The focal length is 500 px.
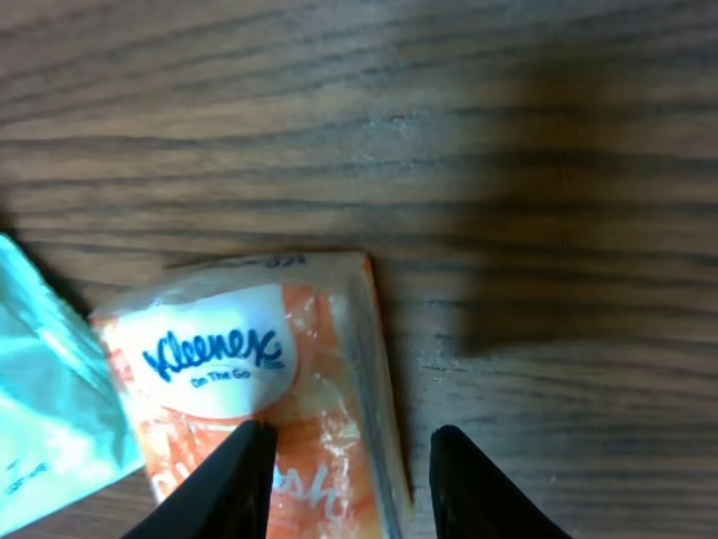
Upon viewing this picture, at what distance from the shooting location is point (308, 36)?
92 millimetres

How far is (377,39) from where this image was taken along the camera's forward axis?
3.55 inches

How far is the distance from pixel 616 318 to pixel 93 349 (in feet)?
0.389

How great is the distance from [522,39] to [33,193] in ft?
0.370

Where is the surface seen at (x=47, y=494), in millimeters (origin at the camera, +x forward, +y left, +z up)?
(129, 81, -59)

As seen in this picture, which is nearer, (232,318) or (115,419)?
(232,318)

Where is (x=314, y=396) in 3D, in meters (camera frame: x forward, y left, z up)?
(0.094, 0.008, -0.024)

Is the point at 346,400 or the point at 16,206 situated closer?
the point at 346,400

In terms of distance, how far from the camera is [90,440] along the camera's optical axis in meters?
0.119

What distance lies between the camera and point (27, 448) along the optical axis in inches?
4.77

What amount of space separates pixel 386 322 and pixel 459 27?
6.0 cm

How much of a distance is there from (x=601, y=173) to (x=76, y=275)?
0.397ft

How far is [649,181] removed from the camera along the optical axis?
0.090 meters

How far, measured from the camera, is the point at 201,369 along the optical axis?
9.4cm

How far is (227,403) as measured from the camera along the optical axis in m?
0.095

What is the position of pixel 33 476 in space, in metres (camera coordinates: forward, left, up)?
(0.126, 0.083, -0.052)

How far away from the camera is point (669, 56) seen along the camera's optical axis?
0.269 ft

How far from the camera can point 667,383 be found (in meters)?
0.103

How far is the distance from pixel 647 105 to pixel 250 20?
2.87 inches

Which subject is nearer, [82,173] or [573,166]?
[573,166]

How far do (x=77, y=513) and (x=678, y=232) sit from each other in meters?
0.186
